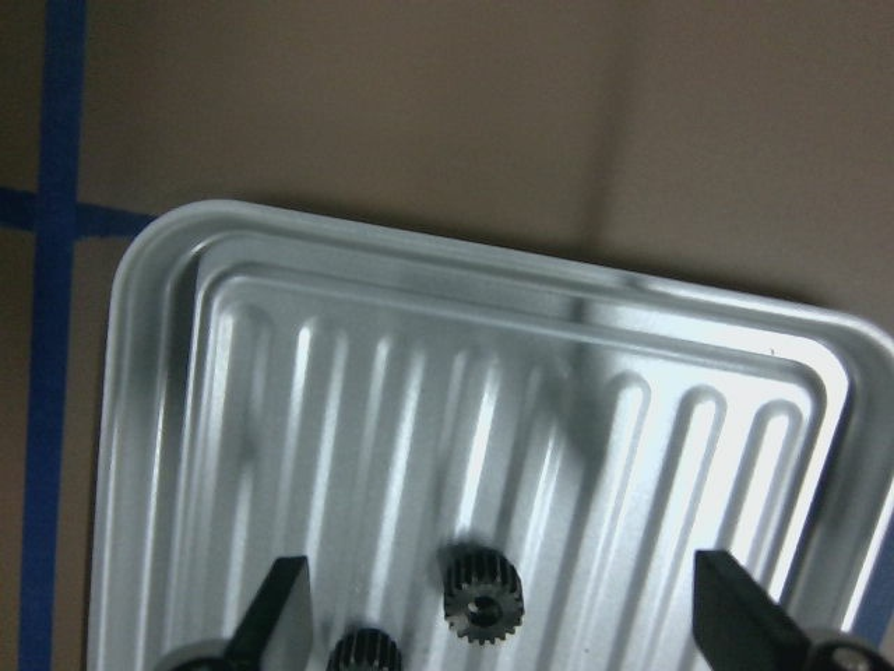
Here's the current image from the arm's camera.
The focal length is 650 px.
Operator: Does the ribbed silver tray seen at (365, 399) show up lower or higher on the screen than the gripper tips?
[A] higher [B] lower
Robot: [A]
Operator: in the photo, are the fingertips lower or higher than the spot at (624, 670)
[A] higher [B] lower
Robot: [A]
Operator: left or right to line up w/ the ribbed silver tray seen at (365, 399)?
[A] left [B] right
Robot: [A]
